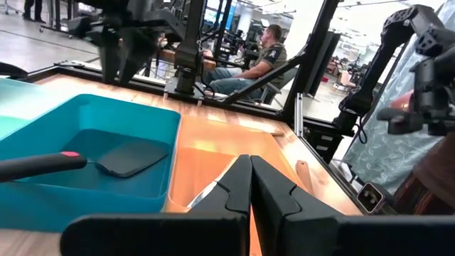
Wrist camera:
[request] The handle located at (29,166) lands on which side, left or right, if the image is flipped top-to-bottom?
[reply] Left.
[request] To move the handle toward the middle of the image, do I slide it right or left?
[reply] Right.
